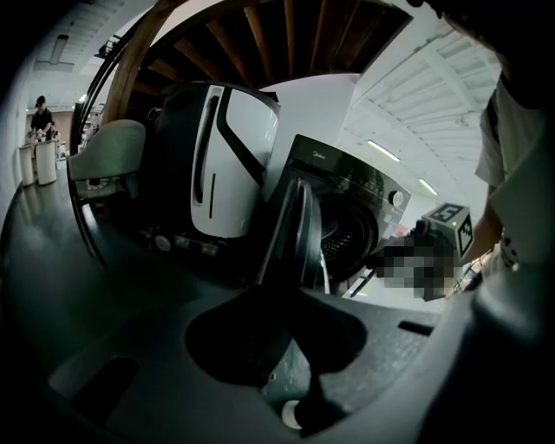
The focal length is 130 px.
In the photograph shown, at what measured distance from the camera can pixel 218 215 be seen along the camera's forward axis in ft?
2.193

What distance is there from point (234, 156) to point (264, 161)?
0.166 meters

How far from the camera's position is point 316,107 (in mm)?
1397

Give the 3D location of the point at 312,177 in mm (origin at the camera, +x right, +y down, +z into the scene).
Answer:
(137, -165, 462)

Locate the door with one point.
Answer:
(296, 233)

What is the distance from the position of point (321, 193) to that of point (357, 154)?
4.673 m

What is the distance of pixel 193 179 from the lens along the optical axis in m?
0.563

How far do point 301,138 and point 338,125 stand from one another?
170.6cm

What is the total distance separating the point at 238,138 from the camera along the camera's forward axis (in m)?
0.538

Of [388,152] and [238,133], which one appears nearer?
[238,133]

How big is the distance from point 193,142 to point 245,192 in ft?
1.165

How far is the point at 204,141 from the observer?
0.506m

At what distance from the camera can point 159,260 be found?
0.670 metres

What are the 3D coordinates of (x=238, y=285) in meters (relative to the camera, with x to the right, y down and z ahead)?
(-0.231, 0.404, 0.761)

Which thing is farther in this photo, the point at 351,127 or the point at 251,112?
the point at 351,127

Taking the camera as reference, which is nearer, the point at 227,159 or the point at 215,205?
the point at 227,159

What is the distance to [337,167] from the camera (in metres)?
0.433

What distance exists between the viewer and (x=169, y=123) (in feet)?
1.462
